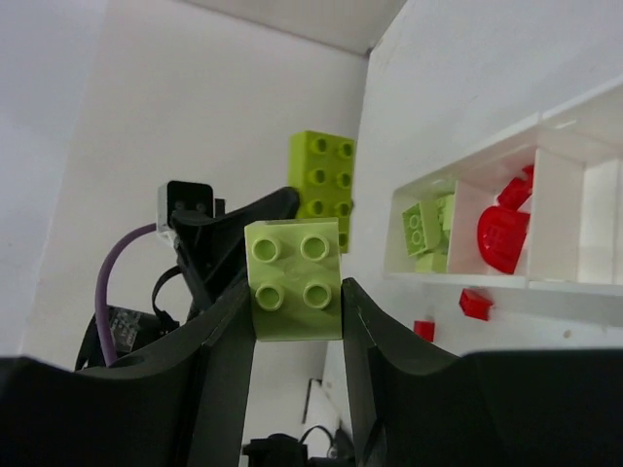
(1) If a cloth were dragged sideways across the view toward the right, which would be the final one it met, the yellow-green brick near (321, 172) or the red lego near (474, 305)?
(a) the yellow-green brick
(b) the red lego
Solution: b
(2) If image x increased to the left instead, would the x of the red lego near (474, 305) minus the x of the yellow-green brick near (321, 172) be negative or positive?
(a) positive
(b) negative
Solution: b
(3) If you index the photo as a matrix with rows counted from the top, does the yellow-green brick near (321, 172) sit in an earlier row than the red lego near (474, 305)?
(a) no
(b) yes
Solution: b
